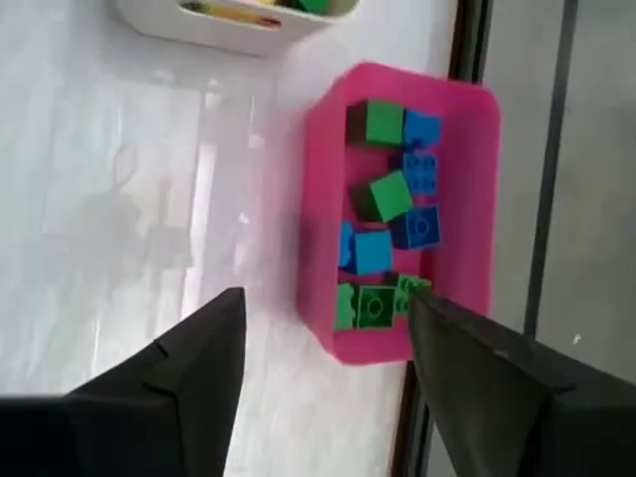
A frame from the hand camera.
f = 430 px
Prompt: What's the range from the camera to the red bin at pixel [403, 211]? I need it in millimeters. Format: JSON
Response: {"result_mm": 320}

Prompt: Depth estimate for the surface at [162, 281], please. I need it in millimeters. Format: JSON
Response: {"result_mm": 277}

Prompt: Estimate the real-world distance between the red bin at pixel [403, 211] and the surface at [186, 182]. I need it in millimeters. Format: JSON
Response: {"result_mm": 156}

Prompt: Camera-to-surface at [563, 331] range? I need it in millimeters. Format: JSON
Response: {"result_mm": 1799}

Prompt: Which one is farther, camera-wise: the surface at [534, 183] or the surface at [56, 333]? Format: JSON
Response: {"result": "surface at [534, 183]"}

